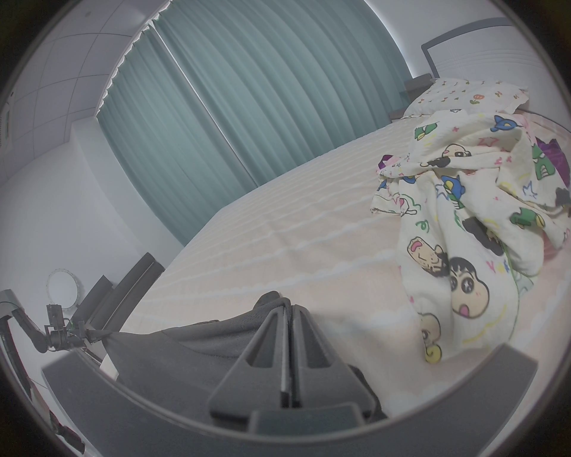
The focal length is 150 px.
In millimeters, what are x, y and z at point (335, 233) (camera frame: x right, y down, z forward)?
(85, 8, 253)

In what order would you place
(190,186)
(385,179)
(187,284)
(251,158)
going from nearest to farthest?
(385,179)
(187,284)
(251,158)
(190,186)

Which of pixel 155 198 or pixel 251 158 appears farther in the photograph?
pixel 155 198

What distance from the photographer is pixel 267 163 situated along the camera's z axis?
136.4 centimetres

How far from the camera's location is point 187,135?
1242 mm

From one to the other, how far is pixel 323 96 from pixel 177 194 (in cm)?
189.8

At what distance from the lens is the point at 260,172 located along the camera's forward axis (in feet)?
4.658

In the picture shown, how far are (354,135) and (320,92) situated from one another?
0.462 metres

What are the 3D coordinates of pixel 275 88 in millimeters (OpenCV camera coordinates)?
(-79, -1129, 980)

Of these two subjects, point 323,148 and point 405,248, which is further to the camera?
point 323,148

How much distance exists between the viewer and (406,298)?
0.117 meters

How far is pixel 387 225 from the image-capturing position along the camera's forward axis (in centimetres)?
20.0

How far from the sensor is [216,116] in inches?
44.92

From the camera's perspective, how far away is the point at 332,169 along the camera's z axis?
0.557 meters

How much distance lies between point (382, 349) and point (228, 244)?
46.3 cm

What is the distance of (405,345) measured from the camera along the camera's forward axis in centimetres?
8.8

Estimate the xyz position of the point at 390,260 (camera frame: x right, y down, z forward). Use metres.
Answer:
(0.124, 0.038, 0.158)

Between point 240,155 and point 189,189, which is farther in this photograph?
point 189,189

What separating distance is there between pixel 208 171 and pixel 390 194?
66.72 inches

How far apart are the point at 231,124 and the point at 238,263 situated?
1369 millimetres

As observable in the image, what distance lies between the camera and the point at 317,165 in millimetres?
735

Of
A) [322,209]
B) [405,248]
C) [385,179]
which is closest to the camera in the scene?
[405,248]

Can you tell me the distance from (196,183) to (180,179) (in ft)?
0.707
